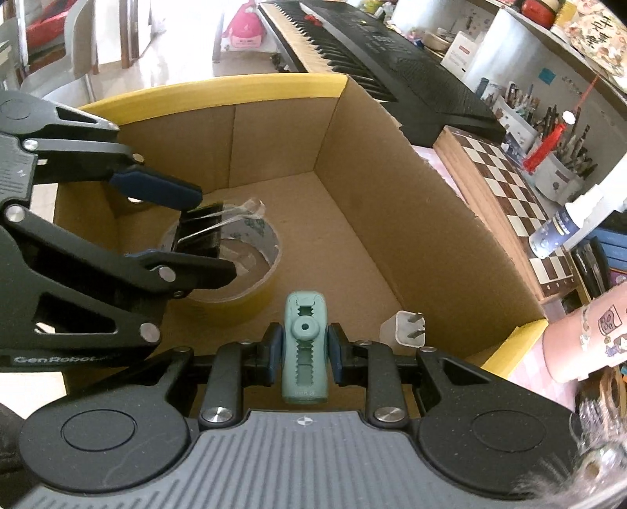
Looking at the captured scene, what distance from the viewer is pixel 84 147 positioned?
9.7cm

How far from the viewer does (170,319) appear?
7.80 inches

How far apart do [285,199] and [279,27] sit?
2.080 feet

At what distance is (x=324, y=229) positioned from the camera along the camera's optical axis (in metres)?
0.269

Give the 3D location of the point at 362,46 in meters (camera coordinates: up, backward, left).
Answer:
(0.482, -0.521, -0.135)

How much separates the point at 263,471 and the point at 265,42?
260.3cm

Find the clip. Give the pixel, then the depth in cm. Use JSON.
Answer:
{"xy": [204, 231], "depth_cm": 14.9}

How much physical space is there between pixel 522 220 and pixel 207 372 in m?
0.387

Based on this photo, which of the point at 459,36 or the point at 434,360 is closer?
the point at 434,360

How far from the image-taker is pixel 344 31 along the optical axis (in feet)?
1.887

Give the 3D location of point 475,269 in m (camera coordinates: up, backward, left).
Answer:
(-0.006, -0.160, -0.108)

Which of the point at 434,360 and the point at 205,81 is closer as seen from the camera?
the point at 434,360

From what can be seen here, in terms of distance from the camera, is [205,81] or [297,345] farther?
[205,81]

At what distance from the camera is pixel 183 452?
4.4 cm

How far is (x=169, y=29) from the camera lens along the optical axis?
1936mm

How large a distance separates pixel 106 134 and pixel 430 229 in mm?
207

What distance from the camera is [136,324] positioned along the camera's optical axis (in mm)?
77

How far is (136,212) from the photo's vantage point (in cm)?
23.6

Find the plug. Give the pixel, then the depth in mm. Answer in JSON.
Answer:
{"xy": [404, 329], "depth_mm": 200}
